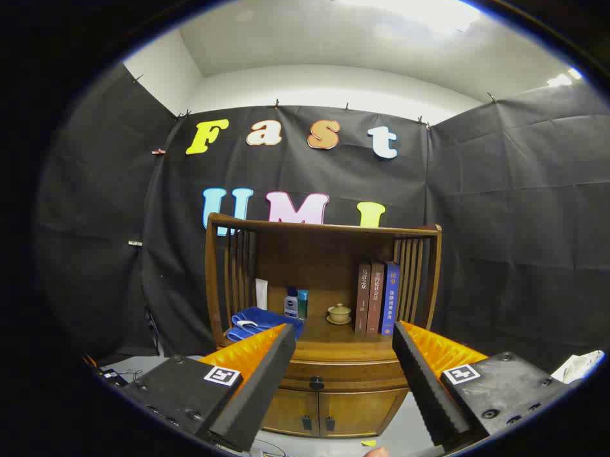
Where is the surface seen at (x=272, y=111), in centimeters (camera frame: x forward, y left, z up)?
(130.8, 27.8, 96.2)

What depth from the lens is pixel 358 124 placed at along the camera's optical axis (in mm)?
1271

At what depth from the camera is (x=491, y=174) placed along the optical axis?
73.3cm

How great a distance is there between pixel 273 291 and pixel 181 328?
0.944m

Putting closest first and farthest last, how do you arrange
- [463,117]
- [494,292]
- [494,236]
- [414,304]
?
1. [414,304]
2. [494,292]
3. [494,236]
4. [463,117]

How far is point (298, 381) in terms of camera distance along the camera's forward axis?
1.352 feet

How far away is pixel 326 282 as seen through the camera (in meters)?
0.775

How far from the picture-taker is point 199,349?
1.095 meters

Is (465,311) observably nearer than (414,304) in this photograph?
No

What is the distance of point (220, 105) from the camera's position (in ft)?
4.426

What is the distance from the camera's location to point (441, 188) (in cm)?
106.2

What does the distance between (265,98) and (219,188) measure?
910 mm

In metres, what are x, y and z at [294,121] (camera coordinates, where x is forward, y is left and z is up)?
(1.283, 0.110, 0.838)

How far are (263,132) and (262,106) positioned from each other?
0.312 metres

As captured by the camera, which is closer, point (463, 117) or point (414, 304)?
point (414, 304)

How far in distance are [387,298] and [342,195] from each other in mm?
761

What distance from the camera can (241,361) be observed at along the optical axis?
9.0cm

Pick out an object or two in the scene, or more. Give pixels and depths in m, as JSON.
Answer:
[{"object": "cabinet", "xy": [321, 383], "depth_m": 0.385}, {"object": "countertop", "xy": [340, 348], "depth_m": 0.502}]
